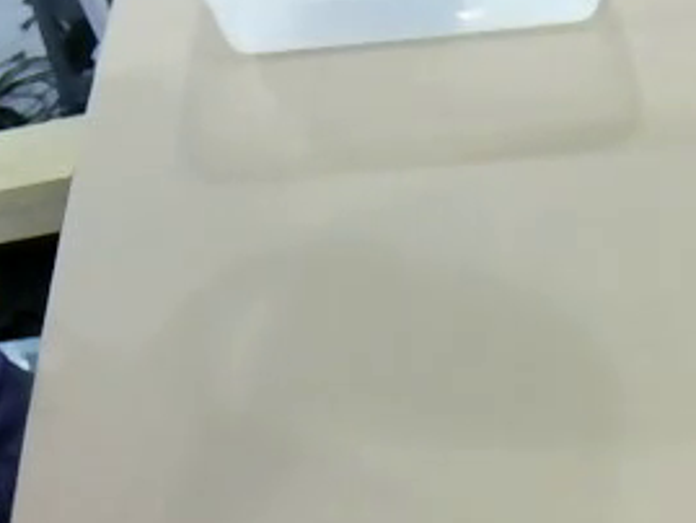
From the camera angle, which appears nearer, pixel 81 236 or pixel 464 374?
pixel 464 374

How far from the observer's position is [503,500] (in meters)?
0.50

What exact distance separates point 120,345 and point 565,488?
29.2cm

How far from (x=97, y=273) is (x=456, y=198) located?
0.25 m

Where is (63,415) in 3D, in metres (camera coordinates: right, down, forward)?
(-0.179, 0.094, 0.567)

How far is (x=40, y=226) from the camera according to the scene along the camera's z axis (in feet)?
5.67

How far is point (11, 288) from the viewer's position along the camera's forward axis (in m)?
1.74

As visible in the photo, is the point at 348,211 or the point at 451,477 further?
the point at 348,211

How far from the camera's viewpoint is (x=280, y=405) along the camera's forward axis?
1.805 feet

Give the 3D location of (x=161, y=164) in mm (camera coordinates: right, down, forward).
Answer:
(-136, -73, 683)

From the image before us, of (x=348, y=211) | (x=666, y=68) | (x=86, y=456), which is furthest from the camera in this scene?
(x=666, y=68)

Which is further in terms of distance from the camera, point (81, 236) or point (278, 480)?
point (81, 236)

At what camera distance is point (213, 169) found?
0.67 metres

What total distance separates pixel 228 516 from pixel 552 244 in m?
0.26

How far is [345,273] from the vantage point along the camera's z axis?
1.971 ft

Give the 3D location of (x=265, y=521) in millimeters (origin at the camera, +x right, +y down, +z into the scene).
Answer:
(-46, 144, 507)

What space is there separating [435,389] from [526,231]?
0.421 ft

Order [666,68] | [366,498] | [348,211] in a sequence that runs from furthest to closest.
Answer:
[666,68] → [348,211] → [366,498]

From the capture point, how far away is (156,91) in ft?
2.40

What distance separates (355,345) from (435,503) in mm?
114

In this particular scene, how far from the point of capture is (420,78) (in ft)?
2.29

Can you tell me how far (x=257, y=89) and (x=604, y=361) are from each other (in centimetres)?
34.0

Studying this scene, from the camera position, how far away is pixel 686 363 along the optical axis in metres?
0.53
